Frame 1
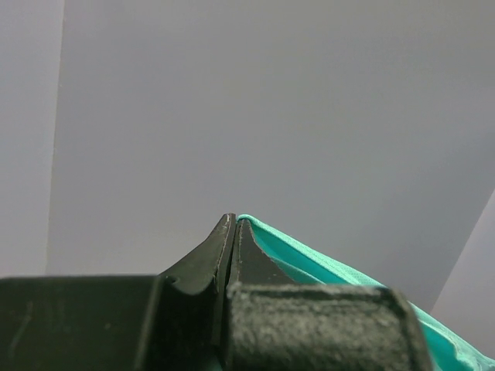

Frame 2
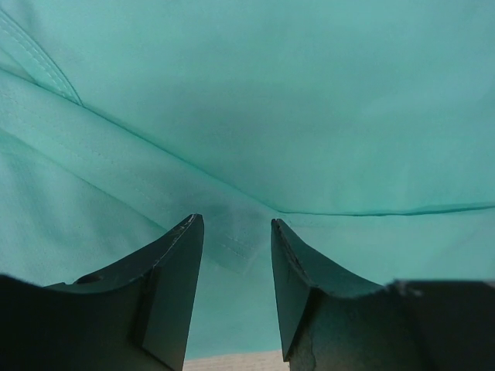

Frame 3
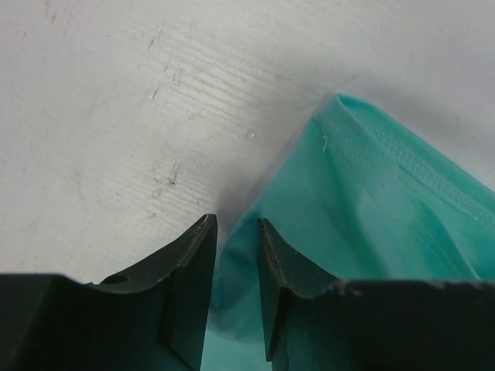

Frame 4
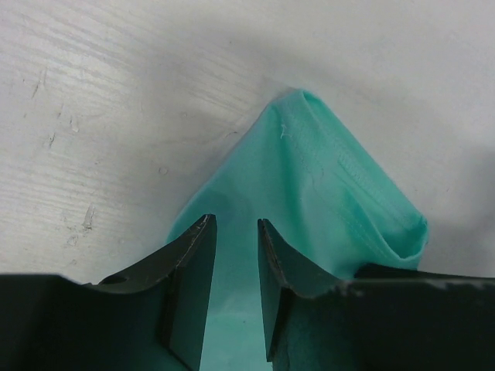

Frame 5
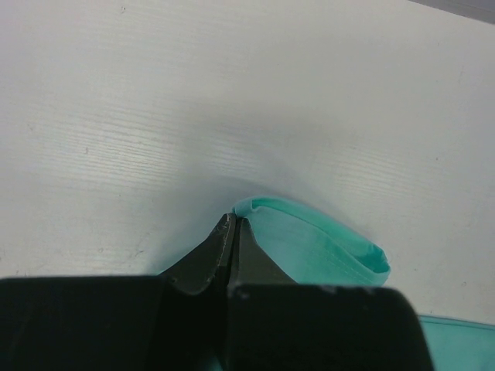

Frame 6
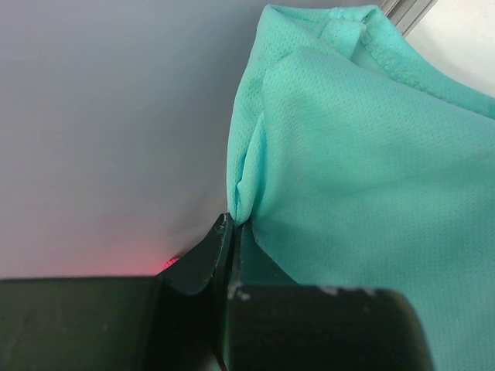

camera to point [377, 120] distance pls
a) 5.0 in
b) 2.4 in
a)
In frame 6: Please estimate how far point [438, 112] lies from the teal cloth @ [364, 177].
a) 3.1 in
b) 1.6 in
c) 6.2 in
b)
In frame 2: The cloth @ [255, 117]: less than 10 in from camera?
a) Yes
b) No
a)
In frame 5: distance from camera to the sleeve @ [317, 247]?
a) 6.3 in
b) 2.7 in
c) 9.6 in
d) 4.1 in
c)
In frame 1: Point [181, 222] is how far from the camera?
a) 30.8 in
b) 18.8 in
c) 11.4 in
a)
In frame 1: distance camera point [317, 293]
1.3 in
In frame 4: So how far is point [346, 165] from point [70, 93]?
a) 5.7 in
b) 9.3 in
a)
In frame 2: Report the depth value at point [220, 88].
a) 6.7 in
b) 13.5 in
a)
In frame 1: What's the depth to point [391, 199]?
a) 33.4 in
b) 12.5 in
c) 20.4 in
a)
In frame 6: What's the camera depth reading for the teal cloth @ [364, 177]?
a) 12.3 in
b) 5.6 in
b)
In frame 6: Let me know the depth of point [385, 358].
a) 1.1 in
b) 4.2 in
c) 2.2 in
a)
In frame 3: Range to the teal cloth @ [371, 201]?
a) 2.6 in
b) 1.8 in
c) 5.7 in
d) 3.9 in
c)
